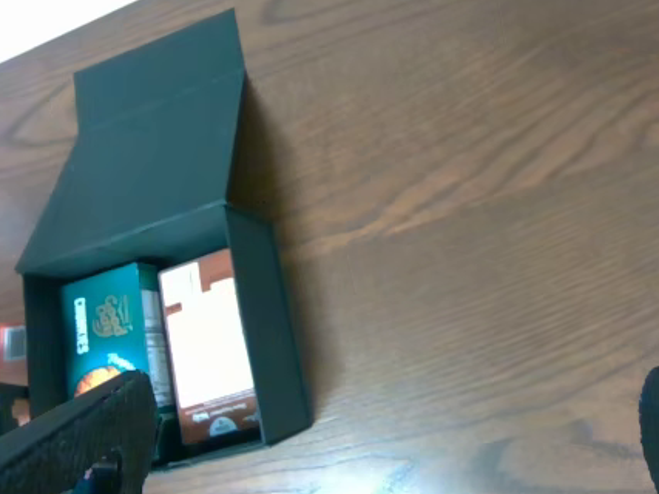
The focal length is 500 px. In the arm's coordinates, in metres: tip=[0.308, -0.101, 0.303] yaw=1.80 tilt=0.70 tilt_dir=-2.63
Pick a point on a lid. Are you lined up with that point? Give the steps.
Lid: pixel (145, 172)
Spot straight below the gripper: (484, 361)
Error right in the image ≈ -0.284 m
Error up in the image ≈ 0.158 m
Image right, in the arm's axes = (cos(yaw), sin(yaw)) = (cos(1.80), sin(1.80)) = (-0.227, 0.974)
Image up, in the arm's axes = (-sin(yaw), cos(yaw)) = (-0.974, -0.227)
Move = error right × image right + error up × image up = -0.284 × (-0.227, 0.974) + 0.158 × (-0.974, -0.227) = (-0.089, -0.312) m
Target = tip + move = (0.308, -0.101) + (-0.089, -0.312) = (0.219, -0.413) m
Length of the move = √((-0.089)² + (-0.312)²) = 0.324 m
Lined up (within 0.02 m)? 0.324 ≥ 0.02, so no
